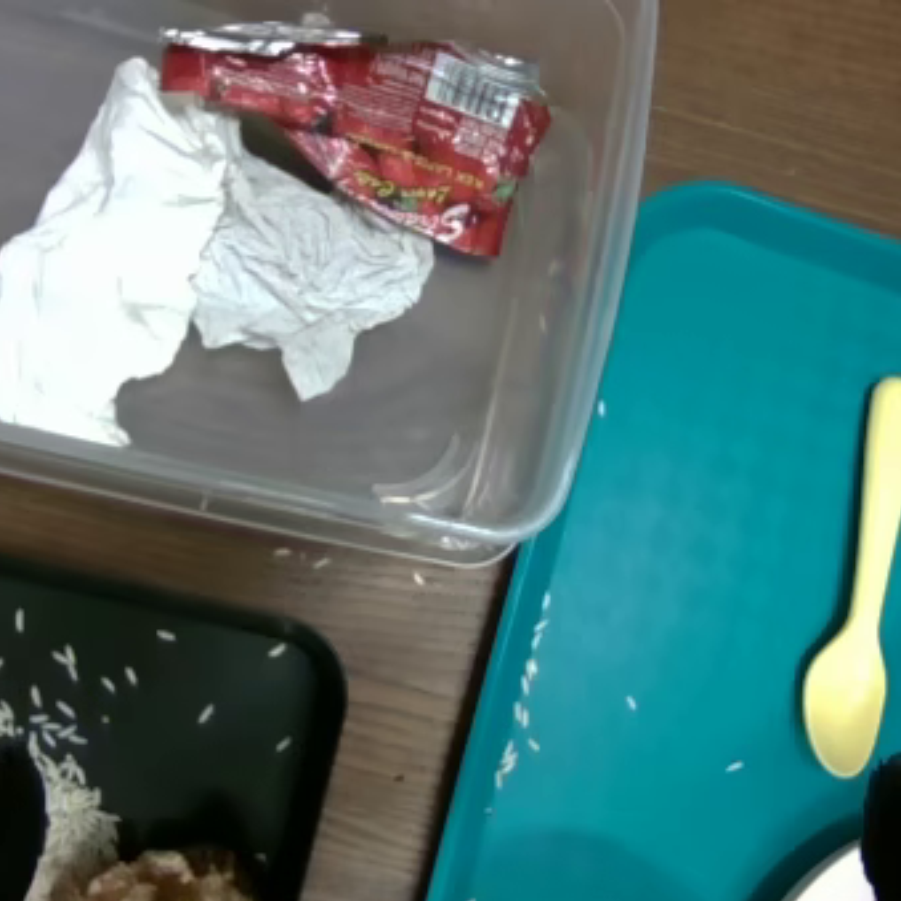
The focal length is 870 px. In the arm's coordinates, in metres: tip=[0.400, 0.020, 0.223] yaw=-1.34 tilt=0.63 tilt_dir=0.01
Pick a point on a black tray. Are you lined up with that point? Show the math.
Black tray: at (198, 782)
Where the gripper would land if it went straight down: (355, 667)
Offset right in the image ≈ -0.054 m
Offset up in the image ≈ -0.040 m
Image right, in the arm's axes = (cos(yaw), sin(yaw)) = (cos(-1.34), sin(-1.34)) = (0.229, -0.973)
Image up, in the arm's axes = (-sin(yaw), cos(yaw)) = (0.973, 0.229)
Move = offset right × image right + offset up × image up = -0.054 × (0.229, -0.973) + (-0.040) × (0.973, 0.229) = (-0.051, 0.043) m
Target = tip + move = (0.400, 0.020) + (-0.051, 0.043) = (0.349, 0.063) m
Distance to move = √((-0.051)² + 0.043²) = 0.067 m
Lined up (within 0.02 m)? 0.067 ≥ 0.02, so no
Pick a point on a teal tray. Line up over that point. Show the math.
Teal tray: at (657, 819)
Where the gripper would land if it went straight down: (355, 667)
Offset right in the image ≈ 0.114 m
Offset up in the image ≈ -0.057 m
Image right, in the arm's axes = (cos(yaw), sin(yaw)) = (cos(-1.34), sin(-1.34)) = (0.229, -0.973)
Image up, in the arm's axes = (-sin(yaw), cos(yaw)) = (0.973, 0.229)
Move = offset right × image right + offset up × image up = 0.114 × (0.229, -0.973) + (-0.057) × (0.973, 0.229) = (-0.029, -0.124) m
Target = tip + move = (0.400, 0.020) + (-0.029, -0.124) = (0.371, -0.104) m
Distance to move = √((-0.029)² + (-0.124)²) = 0.127 m
Already lined up (within 0.02 m)? 0.127 ≥ 0.02, so no
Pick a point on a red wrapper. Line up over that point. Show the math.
Red wrapper: at (415, 118)
Where the gripper would land if it went straight down: (355, 667)
Offset right in the image ≈ 0.015 m
Offset up in the image ≈ 0.199 m
Image right, in the arm's axes = (cos(yaw), sin(yaw)) = (cos(-1.34), sin(-1.34)) = (0.229, -0.973)
Image up, in the arm's axes = (-sin(yaw), cos(yaw)) = (0.973, 0.229)
Move = offset right × image right + offset up × image up = 0.015 × (0.229, -0.973) + 0.199 × (0.973, 0.229) = (0.197, 0.031) m
Target = tip + move = (0.400, 0.020) + (0.197, 0.031) = (0.597, 0.051) m
Distance to move = √(0.197² + 0.031²) = 0.199 m
Already lined up (within 0.02 m)? 0.199 ≥ 0.02, so no
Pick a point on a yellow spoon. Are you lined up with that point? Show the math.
Yellow spoon: at (846, 668)
Where the gripper would land if it went straight down: (355, 667)
Offset right in the image ≈ 0.186 m
Offset up in the image ≈ -0.001 m
Image right, in the arm's axes = (cos(yaw), sin(yaw)) = (cos(-1.34), sin(-1.34)) = (0.229, -0.973)
Image up, in the arm's axes = (-sin(yaw), cos(yaw)) = (0.973, 0.229)
Move = offset right × image right + offset up × image up = 0.186 × (0.229, -0.973) + (-0.001) × (0.973, 0.229) = (0.042, -0.181) m
Target = tip + move = (0.400, 0.020) + (0.042, -0.181) = (0.442, -0.161) m
Distance to move = √(0.042² + (-0.181)²) = 0.186 m
Lined up (within 0.02 m)? 0.186 ≥ 0.02, so no
